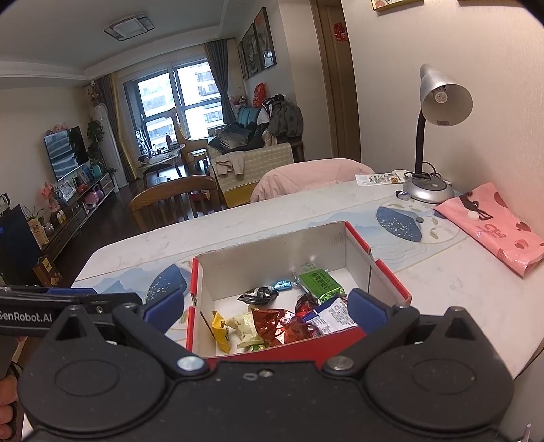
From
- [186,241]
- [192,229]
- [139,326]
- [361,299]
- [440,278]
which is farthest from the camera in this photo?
[192,229]

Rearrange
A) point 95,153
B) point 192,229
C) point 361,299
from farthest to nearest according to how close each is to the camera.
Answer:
point 95,153, point 192,229, point 361,299

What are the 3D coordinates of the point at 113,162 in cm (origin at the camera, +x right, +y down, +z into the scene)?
(-288.8, -130.8, 401.5)

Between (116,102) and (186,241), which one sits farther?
(116,102)

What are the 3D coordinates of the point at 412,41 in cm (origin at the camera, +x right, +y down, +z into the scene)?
(54.1, -70.8, 62.6)

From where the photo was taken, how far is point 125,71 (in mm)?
3584

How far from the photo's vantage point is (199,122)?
454.6 cm

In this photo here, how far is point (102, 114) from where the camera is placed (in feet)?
11.756

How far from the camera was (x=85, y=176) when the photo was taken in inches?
132.00

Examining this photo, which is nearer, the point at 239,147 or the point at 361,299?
the point at 361,299

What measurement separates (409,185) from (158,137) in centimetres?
489.7

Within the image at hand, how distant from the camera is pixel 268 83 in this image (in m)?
2.672

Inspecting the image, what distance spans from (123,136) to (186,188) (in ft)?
13.572

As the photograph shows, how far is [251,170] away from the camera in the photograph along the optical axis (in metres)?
2.121

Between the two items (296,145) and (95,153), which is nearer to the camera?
(296,145)

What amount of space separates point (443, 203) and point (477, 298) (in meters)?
0.348

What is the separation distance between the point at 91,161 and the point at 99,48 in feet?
6.596

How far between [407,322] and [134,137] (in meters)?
5.346

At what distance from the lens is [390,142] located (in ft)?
3.382

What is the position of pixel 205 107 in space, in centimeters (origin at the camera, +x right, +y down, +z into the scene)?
(-121.6, -242.2, 444.1)

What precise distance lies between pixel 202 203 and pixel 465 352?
2543mm

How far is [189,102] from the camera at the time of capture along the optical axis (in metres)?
4.317

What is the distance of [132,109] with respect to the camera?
13.296ft
